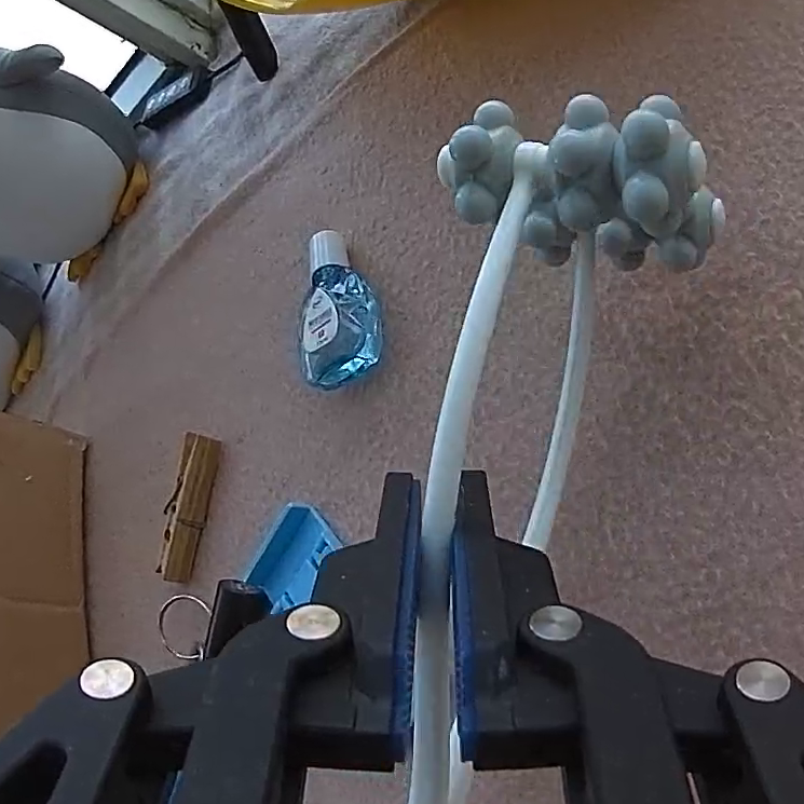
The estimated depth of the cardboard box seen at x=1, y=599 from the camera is 0.24 m.
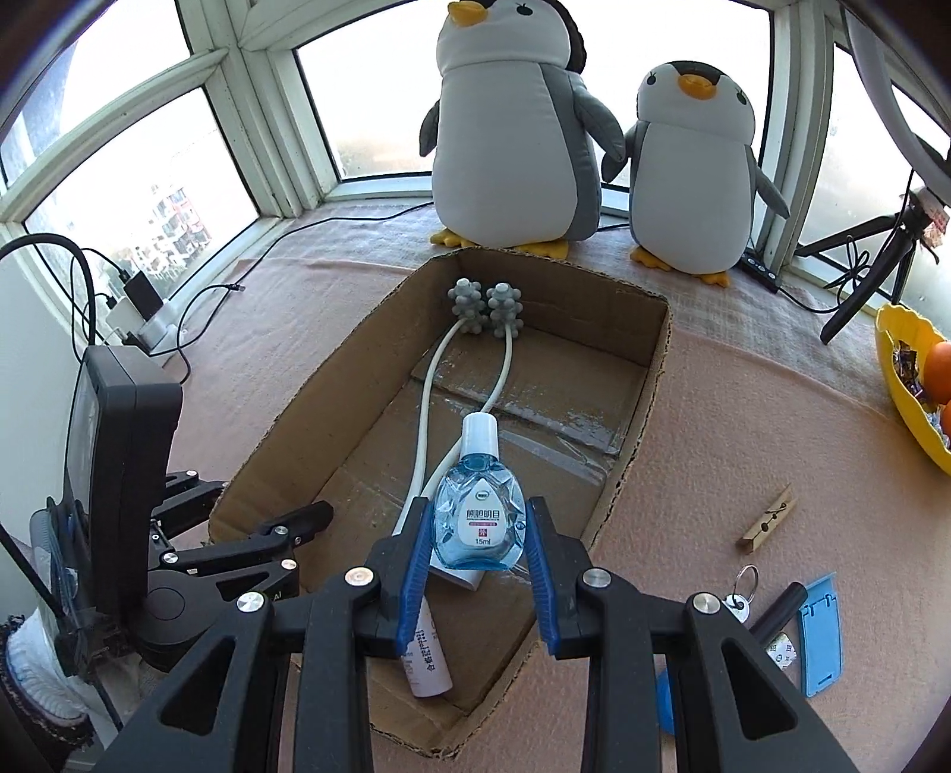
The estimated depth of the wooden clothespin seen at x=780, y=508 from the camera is 0.16 m.
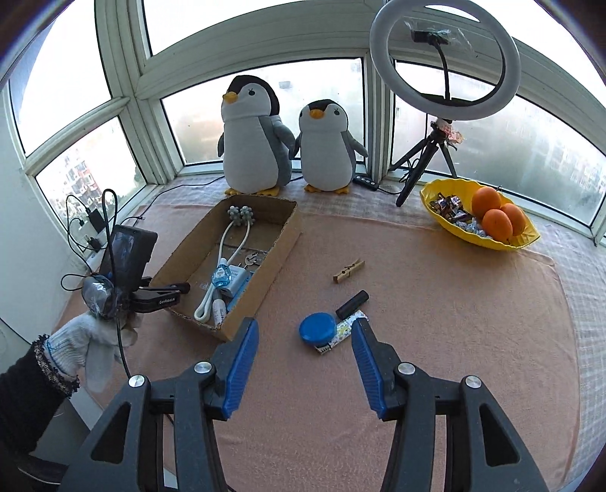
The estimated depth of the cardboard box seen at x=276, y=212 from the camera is 0.44 m.
